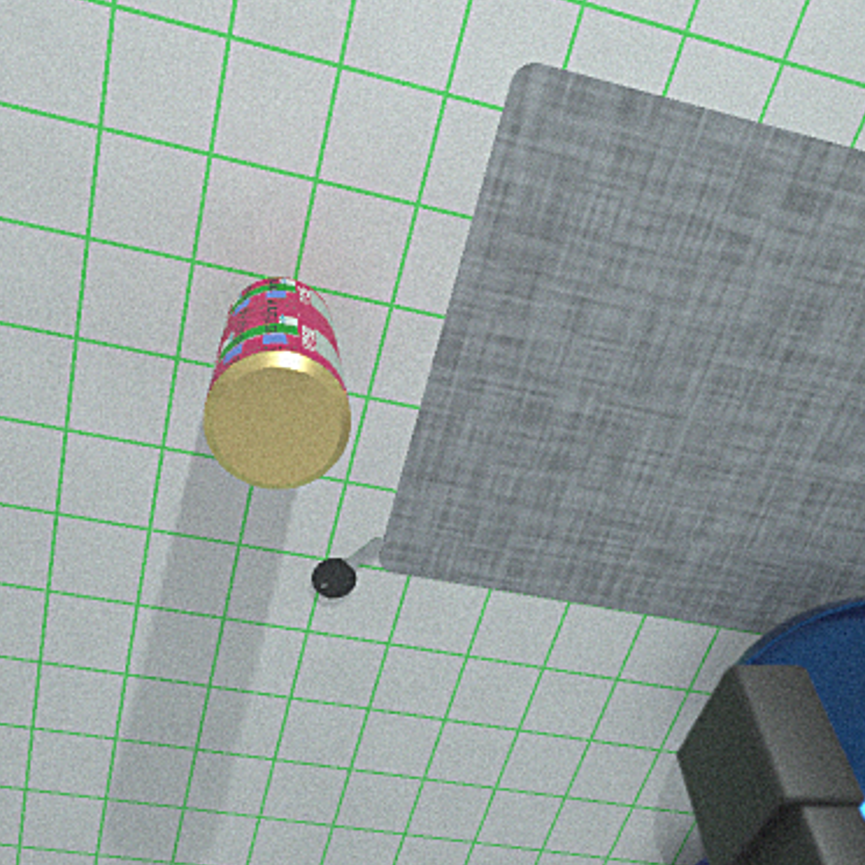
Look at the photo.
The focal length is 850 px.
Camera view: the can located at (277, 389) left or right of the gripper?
left
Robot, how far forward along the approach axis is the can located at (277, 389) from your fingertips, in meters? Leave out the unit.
0.171
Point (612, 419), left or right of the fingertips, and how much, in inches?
5.8 to the right
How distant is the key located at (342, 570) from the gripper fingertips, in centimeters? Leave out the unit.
36.2
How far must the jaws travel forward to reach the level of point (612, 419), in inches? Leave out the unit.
11.2
